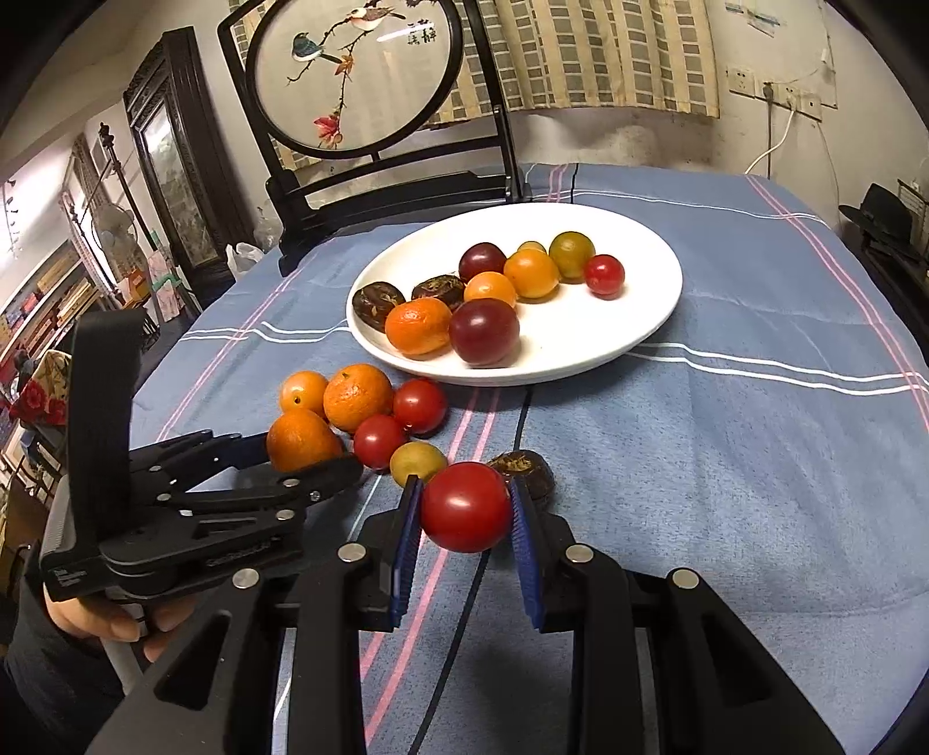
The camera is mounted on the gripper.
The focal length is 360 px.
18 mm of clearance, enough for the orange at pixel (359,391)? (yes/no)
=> No
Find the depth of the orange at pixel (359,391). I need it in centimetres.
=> 19.6 cm
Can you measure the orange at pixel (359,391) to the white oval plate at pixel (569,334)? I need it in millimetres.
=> 136 mm
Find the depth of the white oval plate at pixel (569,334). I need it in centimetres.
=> 22.4 cm
